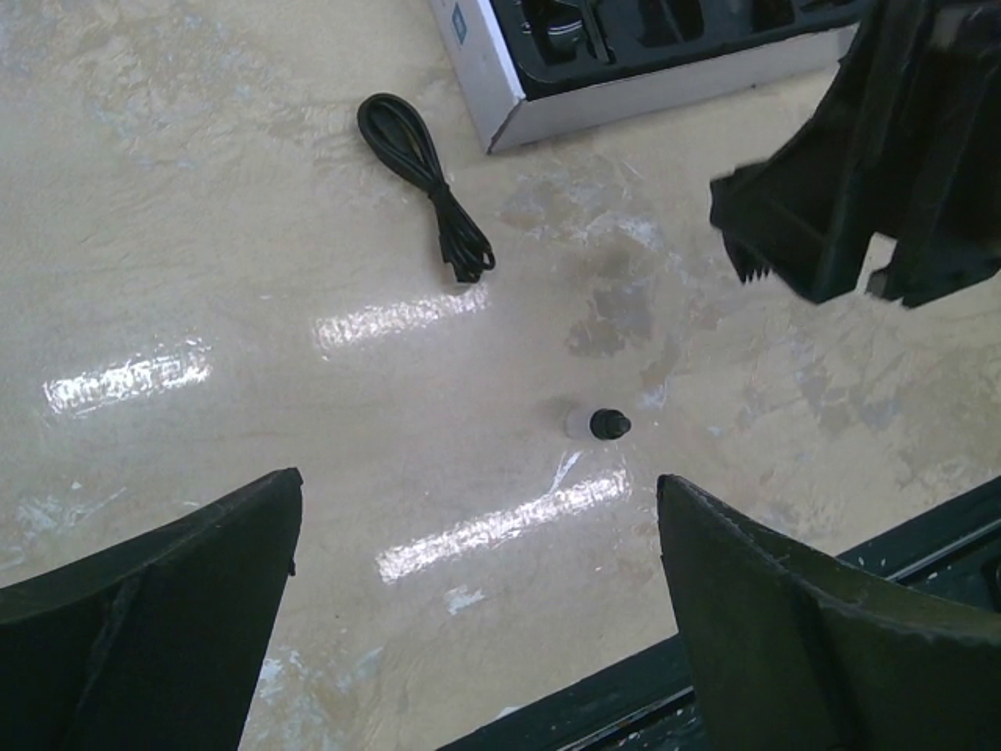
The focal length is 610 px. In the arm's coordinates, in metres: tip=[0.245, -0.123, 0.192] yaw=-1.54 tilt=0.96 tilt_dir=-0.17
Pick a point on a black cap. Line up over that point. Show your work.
Black cap: at (610, 423)
Going straight down, the gripper lands at: (395, 455)
Gap right in the picture ≈ 0.105 m
Gap up in the picture ≈ 0.017 m
Picture right, in the arm's axes = (cos(yaw), sin(yaw)) = (cos(-1.54), sin(-1.54)) = (0.031, -1.000)
Picture up, in the arm's axes = (-sin(yaw), cos(yaw)) = (1.000, 0.031)
Move = gap right × picture right + gap up × picture up = 0.105 × (0.031, -1.000) + 0.017 × (1.000, 0.031) = (0.020, -0.104) m
New position = tip + move = (0.245, -0.123) + (0.020, -0.104) = (0.265, -0.227) m
Length of the move = √(0.020² + (-0.104)²) = 0.106 m
Lined up to begin with (within 0.02 m)? 0.106 ≥ 0.02, so no
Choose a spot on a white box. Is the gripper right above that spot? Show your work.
White box: at (509, 121)
Going straight down, the gripper lands at: (395, 455)
Gap right in the picture ≈ 0.049 m
Gap up in the picture ≈ 0.170 m
Picture right, in the arm's axes = (cos(yaw), sin(yaw)) = (cos(-1.54), sin(-1.54)) = (0.031, -1.000)
Picture up, in the arm's axes = (-sin(yaw), cos(yaw)) = (1.000, 0.031)
Move = gap right × picture right + gap up × picture up = 0.049 × (0.031, -1.000) + 0.170 × (1.000, 0.031) = (0.172, -0.044) m
New position = tip + move = (0.245, -0.123) + (0.172, -0.044) = (0.417, -0.167) m
Length of the move = √(0.172² + (-0.044)²) = 0.178 m
Lined up (within 0.02 m)? 0.178 ≥ 0.02, so no
